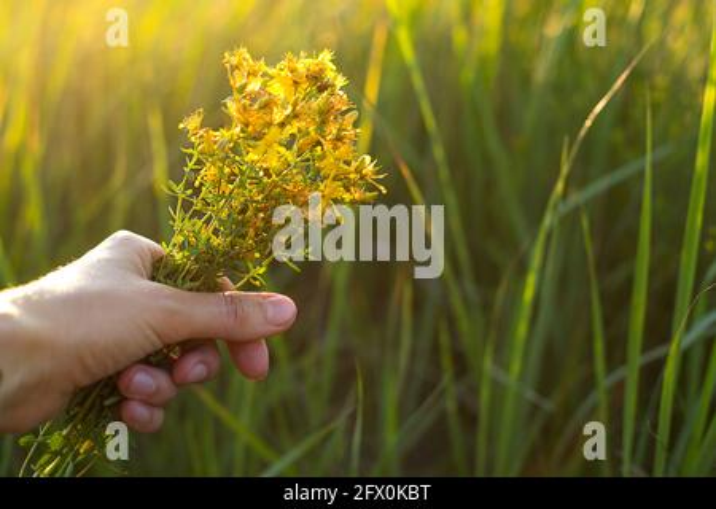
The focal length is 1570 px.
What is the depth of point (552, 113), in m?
1.398
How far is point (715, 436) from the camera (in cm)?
104.9
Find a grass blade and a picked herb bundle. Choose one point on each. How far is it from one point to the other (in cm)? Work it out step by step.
Grass blade: pixel (638, 309), depth ≈ 107.0 cm
Picked herb bundle: pixel (231, 210), depth ≈ 88.3 cm
Difference in the image plane ≈ 27.0 cm
Depth difference = 107.0 - 88.3 = 18.7 cm
Straight-line distance = √(difference in the image plane² + depth difference²) = √(27.0² + 18.7²) = 32.8 cm
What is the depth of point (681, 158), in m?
1.342
